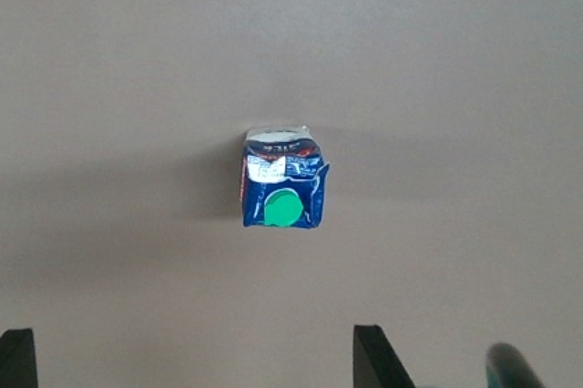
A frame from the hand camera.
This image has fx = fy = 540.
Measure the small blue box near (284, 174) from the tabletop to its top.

Around 20.2 centimeters

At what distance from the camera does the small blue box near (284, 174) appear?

Around 45.8 centimeters

